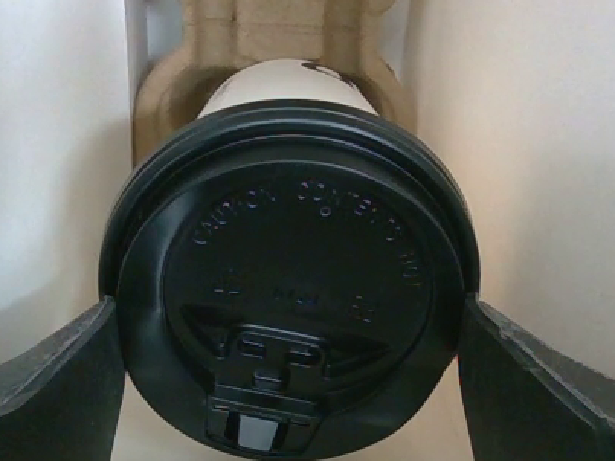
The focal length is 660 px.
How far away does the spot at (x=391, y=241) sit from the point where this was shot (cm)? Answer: Approximately 13.8 cm
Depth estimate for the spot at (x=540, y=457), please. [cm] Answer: Approximately 9.7 cm
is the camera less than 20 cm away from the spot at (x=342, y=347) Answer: Yes
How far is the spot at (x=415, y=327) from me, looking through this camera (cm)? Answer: Approximately 14.5 cm
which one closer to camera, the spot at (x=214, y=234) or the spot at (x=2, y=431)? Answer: The spot at (x=2, y=431)
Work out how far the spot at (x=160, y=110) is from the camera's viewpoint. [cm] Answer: Approximately 22.9 cm
